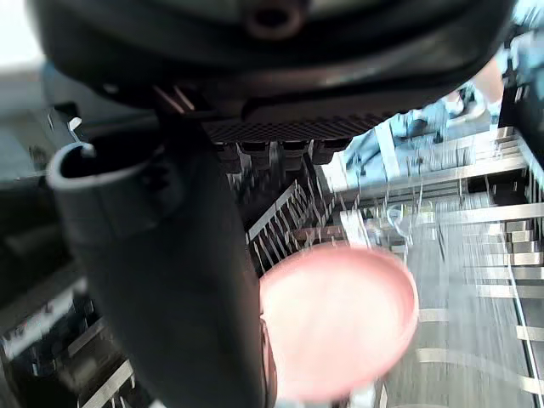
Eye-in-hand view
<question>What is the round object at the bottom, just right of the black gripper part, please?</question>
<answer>A pink plate or shallow dish</answer>
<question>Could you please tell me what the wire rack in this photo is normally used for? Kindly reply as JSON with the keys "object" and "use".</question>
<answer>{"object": "wire rack", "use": "holding items in place, such as dishes"}</answer>
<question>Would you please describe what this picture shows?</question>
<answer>A blurry close-up from a robot's wrist or a hand-held gripper shows black gripper parts in front of a round pink object, with metal wire racks behind it.</answer>
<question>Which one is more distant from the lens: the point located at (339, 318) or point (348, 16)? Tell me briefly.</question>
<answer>Looks like the point located at (339, 318).</answer>
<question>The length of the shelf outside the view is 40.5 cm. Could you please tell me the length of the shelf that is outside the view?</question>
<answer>40.5 cm</answer>
